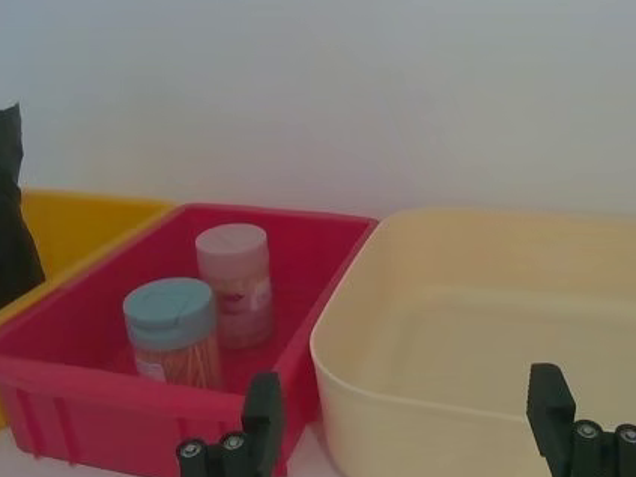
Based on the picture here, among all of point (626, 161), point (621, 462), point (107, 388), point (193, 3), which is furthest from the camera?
point (193, 3)

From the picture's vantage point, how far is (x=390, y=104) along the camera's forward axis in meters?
0.504

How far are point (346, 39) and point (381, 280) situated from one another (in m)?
0.202

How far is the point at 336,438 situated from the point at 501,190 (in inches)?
11.09

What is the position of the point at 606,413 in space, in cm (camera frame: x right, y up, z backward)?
(18.4, -11.1, -35.8)

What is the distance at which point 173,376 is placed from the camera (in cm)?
34.2

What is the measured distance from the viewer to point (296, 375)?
307mm

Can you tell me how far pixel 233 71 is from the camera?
1.763ft

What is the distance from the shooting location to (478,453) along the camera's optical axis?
264 mm

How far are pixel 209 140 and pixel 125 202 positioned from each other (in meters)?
0.096

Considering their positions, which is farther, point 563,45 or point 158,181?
point 158,181

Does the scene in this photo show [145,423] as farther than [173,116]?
No

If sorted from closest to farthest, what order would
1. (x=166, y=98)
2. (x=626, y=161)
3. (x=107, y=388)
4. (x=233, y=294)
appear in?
(x=107, y=388), (x=233, y=294), (x=626, y=161), (x=166, y=98)

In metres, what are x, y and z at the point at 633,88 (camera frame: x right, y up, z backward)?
(0.243, 0.116, -0.436)

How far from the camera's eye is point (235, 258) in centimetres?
40.5

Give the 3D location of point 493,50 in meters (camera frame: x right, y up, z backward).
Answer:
(0.139, 0.149, -0.459)

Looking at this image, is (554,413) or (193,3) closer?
(554,413)

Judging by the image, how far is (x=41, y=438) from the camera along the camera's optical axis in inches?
13.53

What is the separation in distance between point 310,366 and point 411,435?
0.242ft

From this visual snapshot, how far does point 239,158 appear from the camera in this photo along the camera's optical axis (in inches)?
22.43

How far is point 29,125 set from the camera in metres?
0.630

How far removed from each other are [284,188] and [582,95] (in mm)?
273

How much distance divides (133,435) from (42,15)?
0.433m
